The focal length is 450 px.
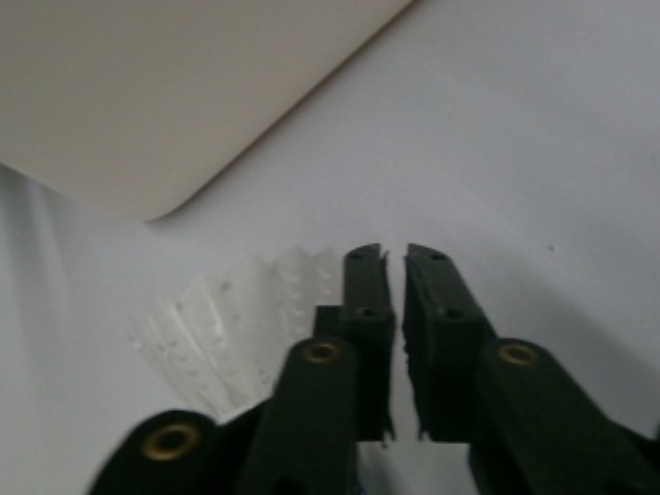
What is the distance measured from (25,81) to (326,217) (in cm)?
10.4

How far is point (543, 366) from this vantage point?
0.214 ft

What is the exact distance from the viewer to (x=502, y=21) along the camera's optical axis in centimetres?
17.5

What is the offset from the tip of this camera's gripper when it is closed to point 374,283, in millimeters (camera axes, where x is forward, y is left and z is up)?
(-24, 5, -1)

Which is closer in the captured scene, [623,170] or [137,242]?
[623,170]

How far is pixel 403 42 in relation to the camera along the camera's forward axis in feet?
0.635

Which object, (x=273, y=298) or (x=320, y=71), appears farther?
(x=320, y=71)

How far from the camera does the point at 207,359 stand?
16.7 centimetres

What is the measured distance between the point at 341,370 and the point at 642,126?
0.130 m

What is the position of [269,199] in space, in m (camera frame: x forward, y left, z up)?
(0.191, 0.025, 0.020)

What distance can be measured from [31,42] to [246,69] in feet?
0.218

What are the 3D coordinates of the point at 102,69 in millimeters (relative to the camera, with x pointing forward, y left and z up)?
(143, 71, 56)

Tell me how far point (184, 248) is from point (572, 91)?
0.540 ft

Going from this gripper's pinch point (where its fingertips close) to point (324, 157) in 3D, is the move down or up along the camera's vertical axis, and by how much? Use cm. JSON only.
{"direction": "up", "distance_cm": 4.4}

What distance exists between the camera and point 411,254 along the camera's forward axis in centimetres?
10.4

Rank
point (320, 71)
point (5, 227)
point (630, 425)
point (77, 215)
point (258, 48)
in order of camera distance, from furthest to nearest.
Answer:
1. point (5, 227)
2. point (77, 215)
3. point (320, 71)
4. point (258, 48)
5. point (630, 425)

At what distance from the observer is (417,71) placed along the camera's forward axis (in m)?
0.184

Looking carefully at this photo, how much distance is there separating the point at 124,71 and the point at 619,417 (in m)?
0.175

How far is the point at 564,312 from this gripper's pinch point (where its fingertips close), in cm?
5.5

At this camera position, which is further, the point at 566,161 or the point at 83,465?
the point at 83,465

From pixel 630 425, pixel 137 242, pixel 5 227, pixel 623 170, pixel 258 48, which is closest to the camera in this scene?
pixel 630 425

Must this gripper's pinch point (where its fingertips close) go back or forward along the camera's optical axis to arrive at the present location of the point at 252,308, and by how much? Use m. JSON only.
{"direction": "forward", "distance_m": 0.055}

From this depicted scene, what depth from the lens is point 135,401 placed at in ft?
0.583

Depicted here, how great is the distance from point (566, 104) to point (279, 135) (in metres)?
0.117

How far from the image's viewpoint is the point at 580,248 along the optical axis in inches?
5.07

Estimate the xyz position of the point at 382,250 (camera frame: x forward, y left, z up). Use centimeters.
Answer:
(15.7, -1.9, -0.1)

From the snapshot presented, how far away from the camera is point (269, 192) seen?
192 mm
